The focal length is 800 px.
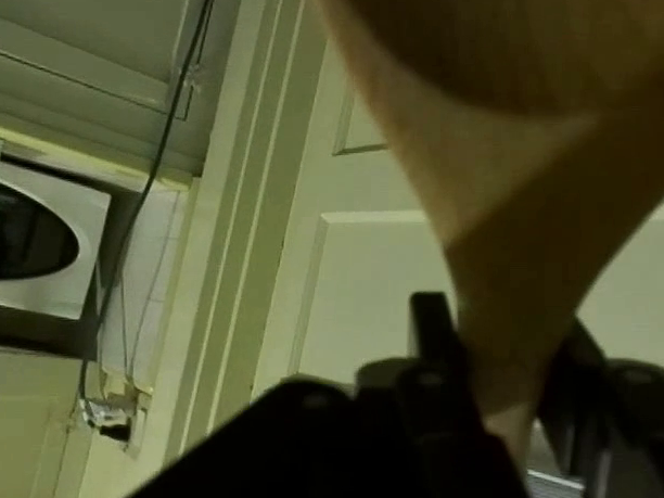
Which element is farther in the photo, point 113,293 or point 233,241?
point 113,293

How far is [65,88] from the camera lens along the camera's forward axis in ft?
4.140

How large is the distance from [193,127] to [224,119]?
0.062 metres

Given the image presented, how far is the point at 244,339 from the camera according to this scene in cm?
130.2

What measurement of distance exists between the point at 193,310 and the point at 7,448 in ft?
1.581

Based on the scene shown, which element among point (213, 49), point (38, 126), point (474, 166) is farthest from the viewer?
point (213, 49)

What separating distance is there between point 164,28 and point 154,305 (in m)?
0.475

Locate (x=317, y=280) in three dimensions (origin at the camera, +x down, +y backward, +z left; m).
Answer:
(0.050, -1.256, 0.023)

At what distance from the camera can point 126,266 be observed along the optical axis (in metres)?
1.524

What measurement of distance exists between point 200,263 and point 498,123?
3.965 ft

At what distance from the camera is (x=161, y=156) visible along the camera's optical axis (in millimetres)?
1354

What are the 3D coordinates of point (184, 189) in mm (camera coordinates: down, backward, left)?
(-104, -1392, 256)

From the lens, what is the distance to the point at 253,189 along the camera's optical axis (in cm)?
131.3

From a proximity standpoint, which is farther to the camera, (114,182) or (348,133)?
(114,182)

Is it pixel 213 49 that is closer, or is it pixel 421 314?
pixel 421 314

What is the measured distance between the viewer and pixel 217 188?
1320 millimetres

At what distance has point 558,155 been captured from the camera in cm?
12.2

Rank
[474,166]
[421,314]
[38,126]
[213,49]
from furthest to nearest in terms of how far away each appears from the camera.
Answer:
1. [213,49]
2. [38,126]
3. [421,314]
4. [474,166]

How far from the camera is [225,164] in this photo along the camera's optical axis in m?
1.321

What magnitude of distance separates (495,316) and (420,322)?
18mm

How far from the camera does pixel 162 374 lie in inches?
52.17

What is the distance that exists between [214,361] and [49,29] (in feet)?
1.900

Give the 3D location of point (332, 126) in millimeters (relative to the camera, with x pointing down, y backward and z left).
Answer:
(-199, -1294, -1)
